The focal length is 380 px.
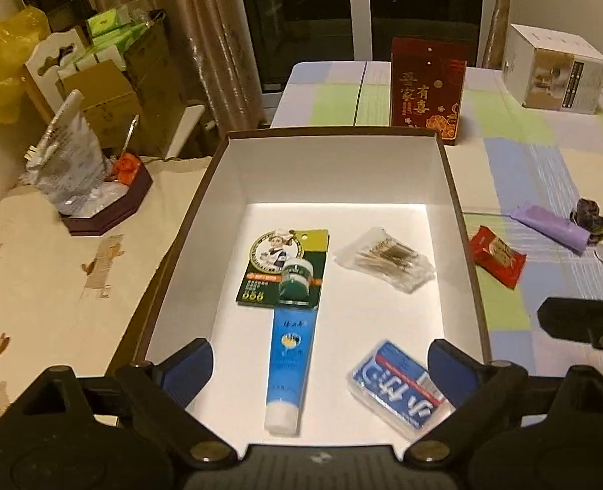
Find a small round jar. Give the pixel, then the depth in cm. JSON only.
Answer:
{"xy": [287, 269], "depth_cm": 39.3}

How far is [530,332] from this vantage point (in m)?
0.336

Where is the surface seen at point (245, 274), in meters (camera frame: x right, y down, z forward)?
(-0.065, 0.033, 0.429)

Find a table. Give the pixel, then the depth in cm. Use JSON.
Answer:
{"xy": [556, 154], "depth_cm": 51.1}

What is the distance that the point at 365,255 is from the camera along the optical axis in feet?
1.350

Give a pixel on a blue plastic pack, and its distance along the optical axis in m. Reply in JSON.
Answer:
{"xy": [397, 392], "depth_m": 0.291}

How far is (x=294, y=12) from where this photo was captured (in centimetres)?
171.8

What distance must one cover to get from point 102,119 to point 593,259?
1.284 meters

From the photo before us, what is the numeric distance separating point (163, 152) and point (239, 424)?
1082 mm

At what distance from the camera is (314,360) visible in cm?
35.5

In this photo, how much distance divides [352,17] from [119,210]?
55.56 inches

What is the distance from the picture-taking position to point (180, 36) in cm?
142.3

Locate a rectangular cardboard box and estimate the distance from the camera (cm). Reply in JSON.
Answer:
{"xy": [463, 256], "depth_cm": 28.3}

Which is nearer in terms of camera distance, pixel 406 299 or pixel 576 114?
pixel 406 299

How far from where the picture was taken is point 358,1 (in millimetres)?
1505

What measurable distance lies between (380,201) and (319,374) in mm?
240

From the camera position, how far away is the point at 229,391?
0.342 m

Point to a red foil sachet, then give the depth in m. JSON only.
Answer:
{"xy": [498, 257], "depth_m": 0.378}

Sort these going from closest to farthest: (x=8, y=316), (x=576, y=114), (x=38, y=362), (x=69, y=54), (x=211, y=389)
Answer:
(x=211, y=389)
(x=576, y=114)
(x=38, y=362)
(x=8, y=316)
(x=69, y=54)

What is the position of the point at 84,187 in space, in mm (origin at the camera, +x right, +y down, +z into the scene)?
(-638, -169, 958)

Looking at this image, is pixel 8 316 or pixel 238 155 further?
pixel 8 316

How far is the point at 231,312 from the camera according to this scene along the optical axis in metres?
0.400

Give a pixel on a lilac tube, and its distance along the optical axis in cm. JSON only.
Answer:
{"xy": [553, 225], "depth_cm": 40.1}
